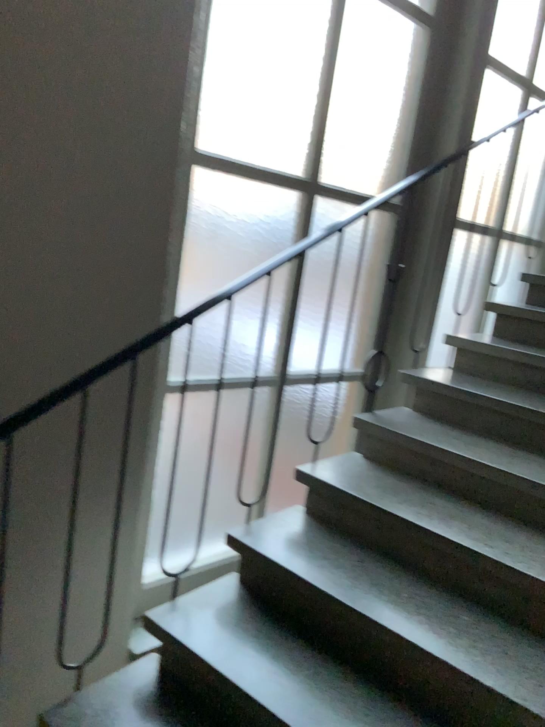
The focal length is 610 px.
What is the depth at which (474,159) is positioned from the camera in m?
3.39

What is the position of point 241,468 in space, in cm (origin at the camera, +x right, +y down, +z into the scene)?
(-14, 51, 273)

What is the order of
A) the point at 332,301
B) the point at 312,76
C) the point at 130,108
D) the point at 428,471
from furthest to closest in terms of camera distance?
1. the point at 332,301
2. the point at 312,76
3. the point at 428,471
4. the point at 130,108

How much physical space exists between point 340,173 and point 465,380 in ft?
3.53

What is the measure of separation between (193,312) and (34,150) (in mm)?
587

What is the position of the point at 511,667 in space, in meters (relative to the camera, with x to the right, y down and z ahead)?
(0.59, 0.77, 1.50)

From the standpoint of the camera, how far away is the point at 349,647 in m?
1.68

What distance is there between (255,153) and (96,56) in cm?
88

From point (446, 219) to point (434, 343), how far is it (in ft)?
2.03

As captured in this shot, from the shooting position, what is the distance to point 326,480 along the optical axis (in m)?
2.10

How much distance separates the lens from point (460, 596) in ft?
5.77

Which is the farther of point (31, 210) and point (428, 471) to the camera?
point (428, 471)

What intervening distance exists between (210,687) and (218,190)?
1.61m

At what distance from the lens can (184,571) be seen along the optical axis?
2.19 meters

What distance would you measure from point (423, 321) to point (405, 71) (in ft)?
3.95

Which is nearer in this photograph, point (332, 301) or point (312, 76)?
point (312, 76)

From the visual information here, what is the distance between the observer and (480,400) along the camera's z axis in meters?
2.39

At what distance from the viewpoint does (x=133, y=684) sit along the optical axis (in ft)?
5.88

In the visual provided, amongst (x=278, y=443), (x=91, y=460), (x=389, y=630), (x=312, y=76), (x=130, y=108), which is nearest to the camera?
(x=389, y=630)

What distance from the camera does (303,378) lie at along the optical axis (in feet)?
8.61

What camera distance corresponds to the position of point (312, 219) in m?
2.61

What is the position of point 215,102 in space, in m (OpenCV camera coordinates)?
(-0.20, -0.92, 2.21)
